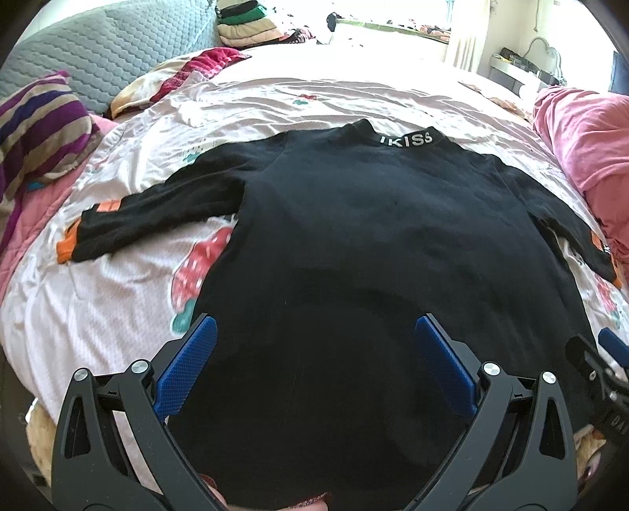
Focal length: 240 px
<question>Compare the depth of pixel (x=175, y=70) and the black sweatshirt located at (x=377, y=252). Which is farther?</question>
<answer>pixel (x=175, y=70)</answer>
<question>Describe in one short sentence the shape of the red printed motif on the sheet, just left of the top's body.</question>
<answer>It is shaped like a strawberry.</answer>
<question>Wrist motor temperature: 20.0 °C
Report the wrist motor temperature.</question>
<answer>20.0 °C</answer>
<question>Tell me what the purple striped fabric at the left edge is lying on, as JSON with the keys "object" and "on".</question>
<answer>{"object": "purple striped fabric", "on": "bed"}</answer>
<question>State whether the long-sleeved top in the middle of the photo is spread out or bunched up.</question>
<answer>spread out flat</answer>
